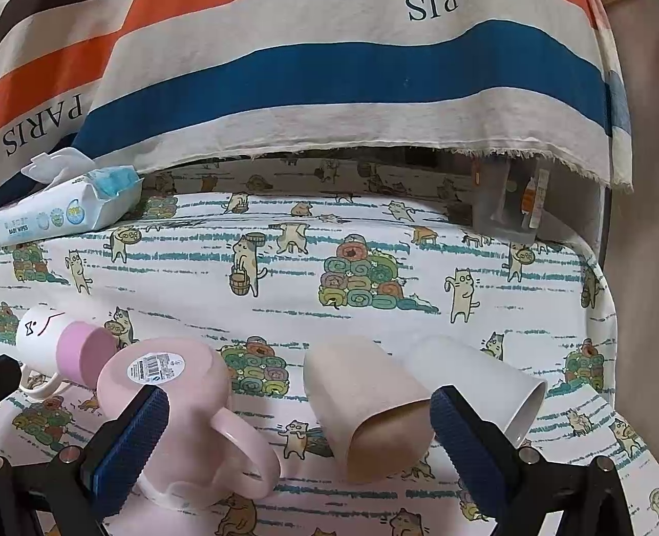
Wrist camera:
white cup (x, y): (479, 381)
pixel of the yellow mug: not visible
point (491, 267) camera range (cm): 28.1
can see the beige cup: yes
